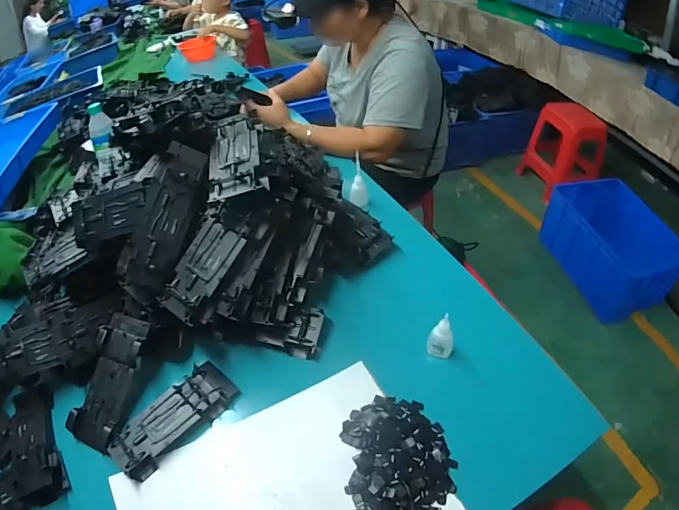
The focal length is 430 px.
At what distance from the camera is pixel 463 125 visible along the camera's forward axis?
2123 millimetres

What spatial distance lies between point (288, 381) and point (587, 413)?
1.377ft

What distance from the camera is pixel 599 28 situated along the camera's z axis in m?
1.832

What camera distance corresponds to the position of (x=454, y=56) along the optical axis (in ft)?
9.848

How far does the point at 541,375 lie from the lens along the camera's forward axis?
1.795ft

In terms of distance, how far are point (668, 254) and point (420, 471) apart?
174.5 centimetres

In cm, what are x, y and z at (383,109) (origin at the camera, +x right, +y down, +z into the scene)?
(9.9, -32.9, 92.9)

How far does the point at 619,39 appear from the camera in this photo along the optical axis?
177.0 centimetres

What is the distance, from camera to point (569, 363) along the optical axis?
1.374 meters

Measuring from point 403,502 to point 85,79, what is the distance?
68.52 inches

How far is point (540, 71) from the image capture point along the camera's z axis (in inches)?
87.35

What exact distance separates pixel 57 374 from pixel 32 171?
28.70 inches

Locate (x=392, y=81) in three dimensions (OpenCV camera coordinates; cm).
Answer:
(11.7, -39.1, 90.6)

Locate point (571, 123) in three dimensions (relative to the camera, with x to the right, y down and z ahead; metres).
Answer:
(1.116, -0.652, 1.798)

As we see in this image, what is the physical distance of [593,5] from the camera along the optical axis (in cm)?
217.2

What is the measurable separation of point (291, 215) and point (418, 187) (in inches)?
27.64

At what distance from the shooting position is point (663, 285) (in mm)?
1502

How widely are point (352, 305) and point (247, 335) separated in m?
0.167
